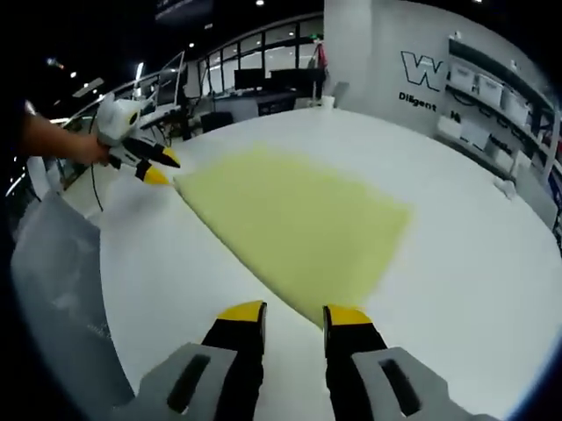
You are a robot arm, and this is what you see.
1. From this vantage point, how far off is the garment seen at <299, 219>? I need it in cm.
22.9cm
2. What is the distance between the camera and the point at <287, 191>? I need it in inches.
10.8in
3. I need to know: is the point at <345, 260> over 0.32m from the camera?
no
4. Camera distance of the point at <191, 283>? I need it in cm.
16.9cm
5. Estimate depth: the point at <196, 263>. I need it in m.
0.188m
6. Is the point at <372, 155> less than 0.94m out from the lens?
yes
